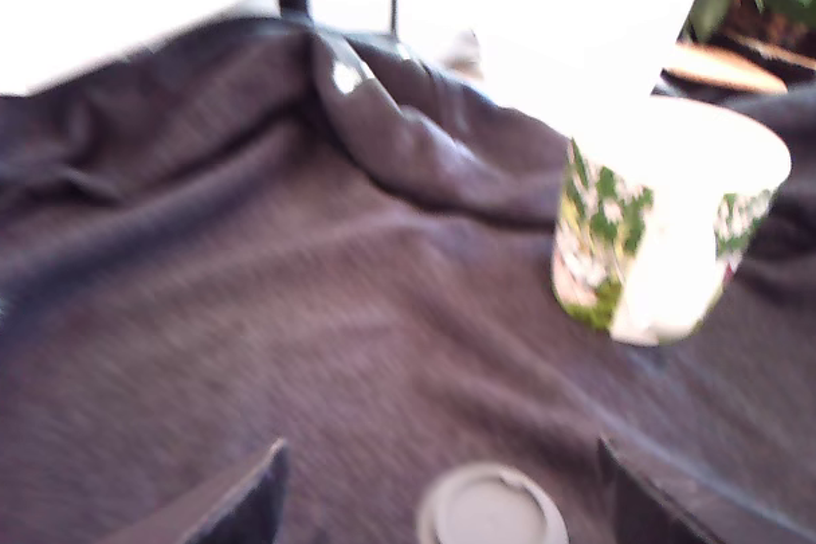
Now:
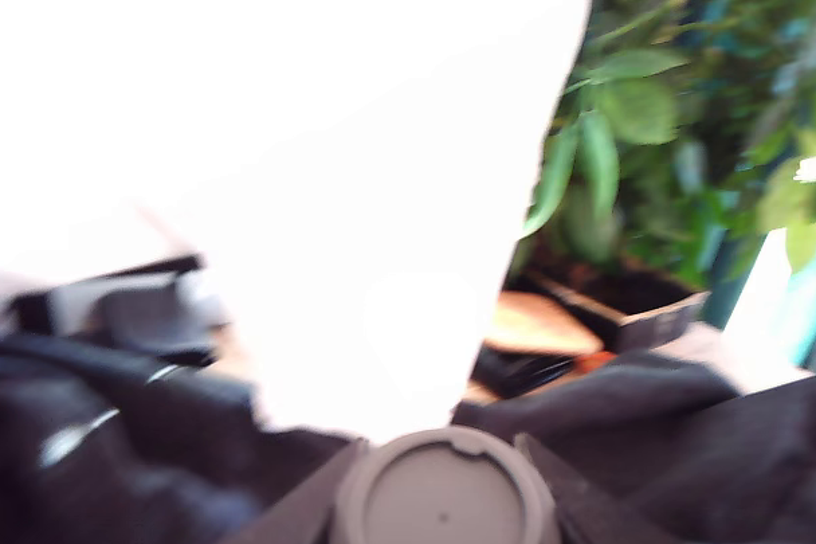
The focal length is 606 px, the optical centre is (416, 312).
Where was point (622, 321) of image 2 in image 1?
[815, 69]
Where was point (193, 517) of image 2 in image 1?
[435, 143]
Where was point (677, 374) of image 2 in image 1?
out of view
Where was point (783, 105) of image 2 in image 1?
out of view
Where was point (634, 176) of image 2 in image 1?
out of view
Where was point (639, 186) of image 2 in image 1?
out of view
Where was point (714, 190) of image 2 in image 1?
out of view
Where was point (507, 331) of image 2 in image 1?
[697, 66]
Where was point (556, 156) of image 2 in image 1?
out of view
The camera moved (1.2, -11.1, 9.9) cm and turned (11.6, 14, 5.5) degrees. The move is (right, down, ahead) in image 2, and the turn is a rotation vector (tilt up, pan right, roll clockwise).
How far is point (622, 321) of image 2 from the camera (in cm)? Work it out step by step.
In image 1: (815, 69)
Lens distortion: small
Corrected for the turn = (815, 69) rotated by (-11.6, -14, -5.5) degrees = (598, 197)
Disparity in y = 197 − 321 = -124 px
Pixels from centre = 197 − 312 = -115 px
Depth = (focal length × move down − pixels from centre × move ahead) ÷ disparity = (606 × (-11.1) − (-115) × 9.9) ÷ (-124) = (-6726.6 − (-1138.5)) ÷ (-124) = -5588.1 ÷ (-124) = 45.1 cm
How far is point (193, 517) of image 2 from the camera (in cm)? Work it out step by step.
In image 1: (435, 143)
Lens distortion: small
Corrected for the turn = (435, 143) rotated by (-11.6, -14, -5.5) degrees = (276, 274)
Disparity in y = 274 − 517 = -243 px
Pixels from centre = 274 − 312 = -38 px
Depth = (focal length × move down − pixels from centre × move ahead) ÷ disparity = (606 × (-11.1) − (-38) × 9.9) ÷ (-243) = (-6726.6 − (-376.2)) ÷ (-243) = -6350.4 ÷ (-243) = 26.1 cm
